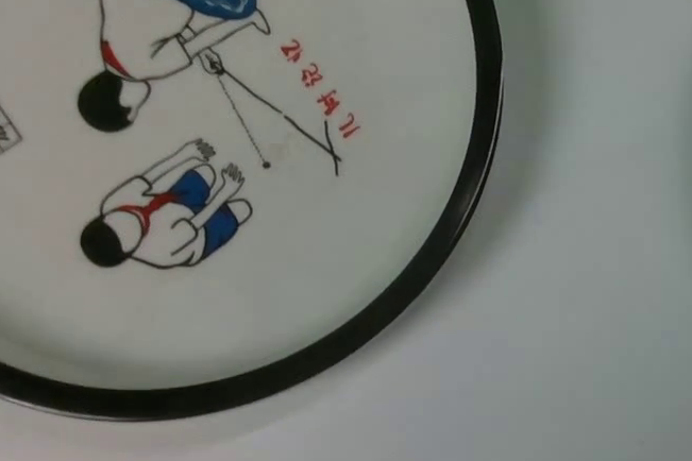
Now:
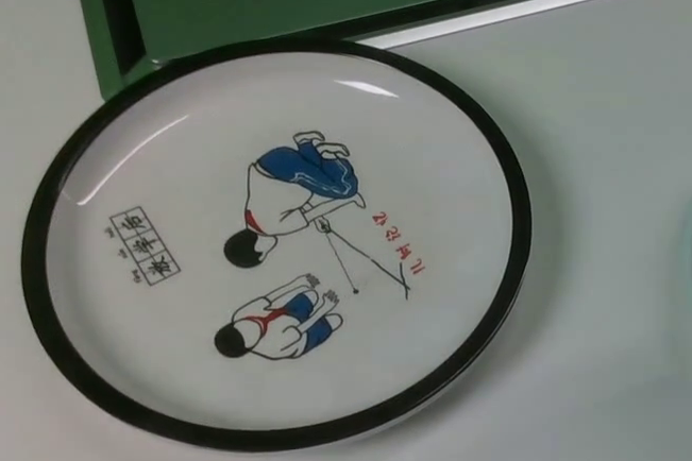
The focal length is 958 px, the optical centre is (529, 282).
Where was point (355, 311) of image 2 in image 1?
[267, 195]
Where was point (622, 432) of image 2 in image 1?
[622, 351]
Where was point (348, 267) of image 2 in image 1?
[252, 127]
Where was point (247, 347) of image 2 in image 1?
[125, 252]
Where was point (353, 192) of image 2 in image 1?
[251, 9]
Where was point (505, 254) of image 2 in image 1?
[469, 106]
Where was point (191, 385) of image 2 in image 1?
[56, 309]
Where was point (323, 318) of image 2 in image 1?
[225, 206]
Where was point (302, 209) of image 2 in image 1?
[181, 38]
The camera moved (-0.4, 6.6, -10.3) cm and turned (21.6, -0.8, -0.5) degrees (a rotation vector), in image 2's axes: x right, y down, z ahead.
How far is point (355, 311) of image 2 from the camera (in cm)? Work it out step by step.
Match in image 1: (267, 195)
Lens distortion: small
With the camera's turn undone = (267, 195) rotated by (-21.6, 0.8, 0.5) degrees = (271, 561)
Parallax in y = 561 − 311 = 250 px
Pixels from centre = 561 − 282 = 279 px
Depth = (focal length × move down − pixels from centre × move ahead) ÷ parallax = (958 × 6.6 − 279 × (-10.3)) ÷ 250 = (6322.8 − (-2873.7)) ÷ 250 = 9196.5 ÷ 250 = 36.8 cm
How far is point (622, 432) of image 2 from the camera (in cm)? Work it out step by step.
Match in image 1: (622, 351)
Lens distortion: small
With the camera's turn undone = (622, 351) rotated by (-21.6, 0.8, 0.5) degrees = (644, 745)
Parallax in y = 745 − 432 = 313 px
Pixels from centre = 745 − 282 = 463 px
Depth = (focal length × move down − pixels from centre × move ahead) ÷ parallax = (958 × 6.6 − 463 × (-10.3)) ÷ 313 = (6322.8 − (-4768.9)) ÷ 313 = 11091.7 ÷ 313 = 35.4 cm
